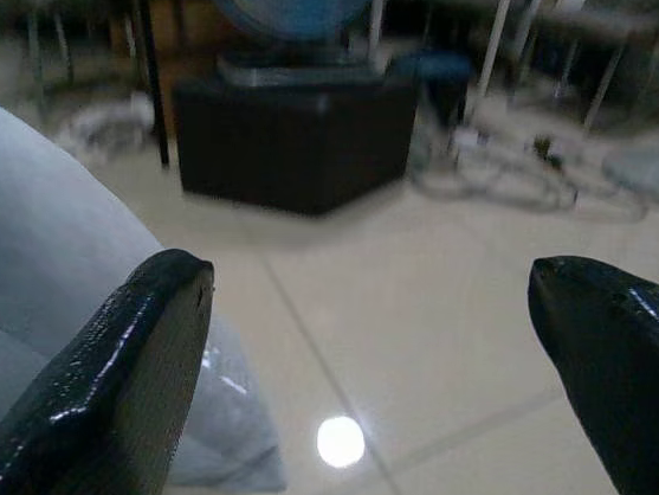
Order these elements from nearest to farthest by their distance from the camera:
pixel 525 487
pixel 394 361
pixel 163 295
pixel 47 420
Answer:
pixel 47 420 < pixel 163 295 < pixel 525 487 < pixel 394 361

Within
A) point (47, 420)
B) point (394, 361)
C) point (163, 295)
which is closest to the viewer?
point (47, 420)

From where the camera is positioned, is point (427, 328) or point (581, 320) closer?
point (581, 320)

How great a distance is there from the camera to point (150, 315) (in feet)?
0.234

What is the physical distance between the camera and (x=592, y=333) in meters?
0.080

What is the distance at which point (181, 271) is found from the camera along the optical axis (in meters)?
0.087

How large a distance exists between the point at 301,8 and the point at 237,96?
233mm

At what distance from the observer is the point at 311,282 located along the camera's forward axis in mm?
973

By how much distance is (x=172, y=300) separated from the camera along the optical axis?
0.079m

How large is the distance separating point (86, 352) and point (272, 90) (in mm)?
1022

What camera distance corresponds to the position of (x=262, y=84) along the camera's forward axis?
3.364 feet

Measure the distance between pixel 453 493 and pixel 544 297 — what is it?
2.200 feet

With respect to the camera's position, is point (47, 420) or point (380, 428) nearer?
point (47, 420)

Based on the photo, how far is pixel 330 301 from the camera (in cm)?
93.6

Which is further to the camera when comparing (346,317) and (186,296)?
(346,317)

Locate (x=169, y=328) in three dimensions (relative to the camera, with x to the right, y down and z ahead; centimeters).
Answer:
(-2.5, 1.3, 7.7)

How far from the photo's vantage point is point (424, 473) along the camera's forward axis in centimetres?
68.9

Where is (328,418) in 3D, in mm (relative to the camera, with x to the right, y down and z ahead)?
(-2, 263, 746)

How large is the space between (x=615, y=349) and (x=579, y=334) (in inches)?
0.43

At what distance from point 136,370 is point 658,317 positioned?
0.073 m

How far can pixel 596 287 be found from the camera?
7.9 cm

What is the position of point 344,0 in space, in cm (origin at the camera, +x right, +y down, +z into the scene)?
(3.3, -53.6, 102.4)
